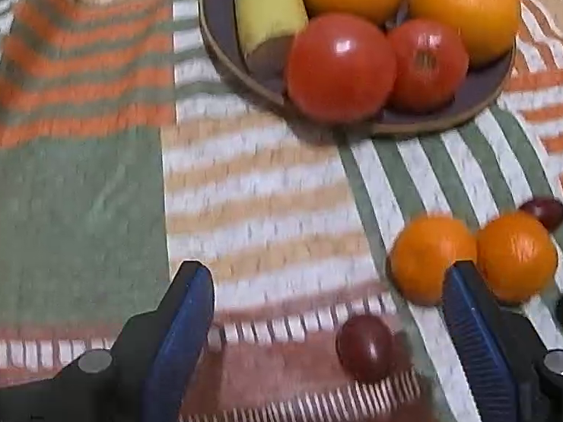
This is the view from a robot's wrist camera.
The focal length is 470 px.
If the large red tomato at (339, 63) and the smaller tomato at (433, 59) swapped places, which way would the smaller tomato at (433, 59) have to move across the image, left or right?
A) right B) left
B

From the camera's angle, does the large red tomato at (339, 63) head right if it's pushed at the smaller tomato at (433, 59)?
A) yes B) no
A

